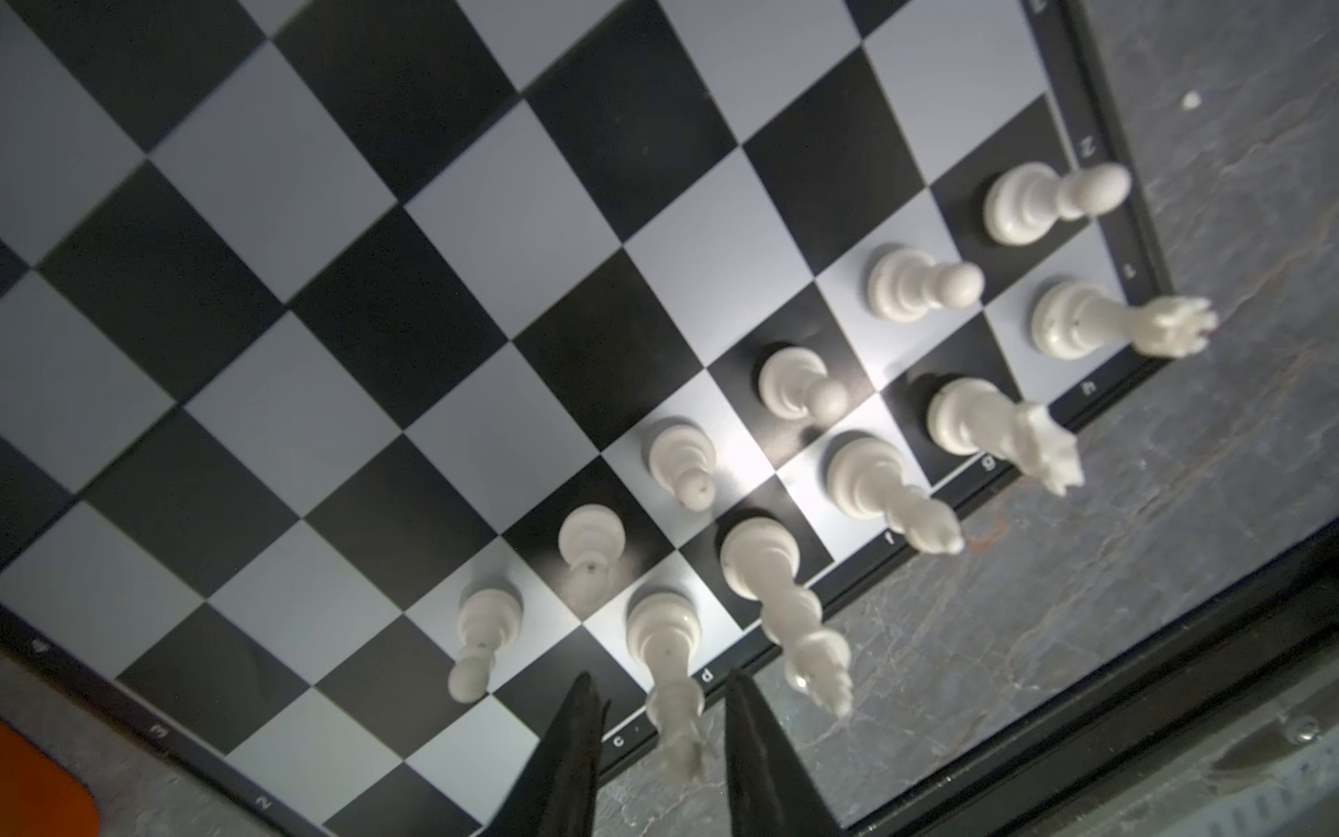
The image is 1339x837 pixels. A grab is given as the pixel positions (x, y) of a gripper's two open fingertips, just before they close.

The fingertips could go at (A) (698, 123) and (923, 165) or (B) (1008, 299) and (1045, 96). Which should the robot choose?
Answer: B

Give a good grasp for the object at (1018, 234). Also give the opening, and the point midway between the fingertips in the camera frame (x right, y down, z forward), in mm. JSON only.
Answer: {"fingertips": [[1026, 266], [1027, 140]], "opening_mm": 25, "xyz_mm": [80, -46, 104]}

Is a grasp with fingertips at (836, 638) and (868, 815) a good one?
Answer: No

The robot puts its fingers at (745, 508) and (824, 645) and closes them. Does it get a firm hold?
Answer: Yes

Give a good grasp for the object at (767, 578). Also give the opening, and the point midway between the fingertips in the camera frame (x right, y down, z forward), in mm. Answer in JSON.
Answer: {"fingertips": [[679, 628], [870, 543]], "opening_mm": 47, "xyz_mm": [25, 34, 106]}

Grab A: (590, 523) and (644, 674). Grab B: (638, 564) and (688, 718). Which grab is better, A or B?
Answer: B

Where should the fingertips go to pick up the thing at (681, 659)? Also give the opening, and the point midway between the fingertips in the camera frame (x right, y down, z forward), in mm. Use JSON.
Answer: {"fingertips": [[607, 590], [719, 696]], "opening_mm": 42, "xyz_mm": [0, 51, 117]}

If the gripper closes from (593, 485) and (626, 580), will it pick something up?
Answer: Yes

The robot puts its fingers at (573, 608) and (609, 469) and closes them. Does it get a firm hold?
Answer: Yes

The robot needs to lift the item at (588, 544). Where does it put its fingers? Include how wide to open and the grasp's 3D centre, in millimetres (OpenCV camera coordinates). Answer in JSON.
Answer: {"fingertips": [[589, 474], [596, 598]], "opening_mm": 31, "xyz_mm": [-17, 25, 112]}

